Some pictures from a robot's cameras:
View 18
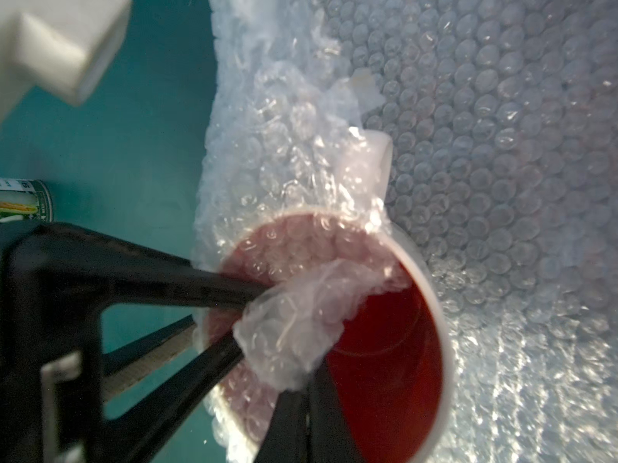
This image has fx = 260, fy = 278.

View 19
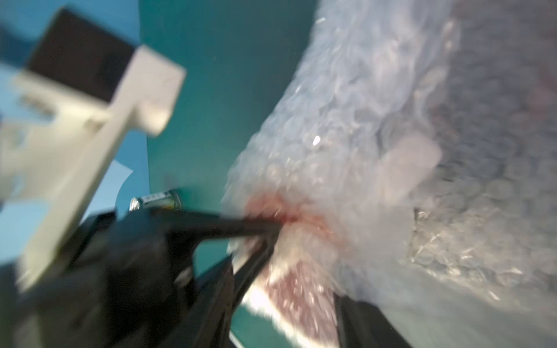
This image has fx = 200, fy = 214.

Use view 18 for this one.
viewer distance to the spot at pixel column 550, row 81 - 12.1 cm
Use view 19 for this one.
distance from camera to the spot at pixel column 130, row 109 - 7.9 cm
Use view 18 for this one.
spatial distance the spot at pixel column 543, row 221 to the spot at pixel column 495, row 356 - 6.6 cm
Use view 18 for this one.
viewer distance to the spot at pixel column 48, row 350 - 5.8 cm
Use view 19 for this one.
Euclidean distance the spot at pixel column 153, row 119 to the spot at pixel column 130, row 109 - 0.9 cm
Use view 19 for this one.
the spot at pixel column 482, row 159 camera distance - 11.2 cm
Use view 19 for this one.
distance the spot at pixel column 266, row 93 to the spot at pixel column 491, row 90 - 16.4 cm
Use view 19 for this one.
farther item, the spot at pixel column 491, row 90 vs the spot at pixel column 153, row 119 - the spot at pixel column 491, row 90
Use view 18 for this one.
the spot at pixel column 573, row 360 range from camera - 12.5 cm
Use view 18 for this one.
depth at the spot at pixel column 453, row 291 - 14.2 cm
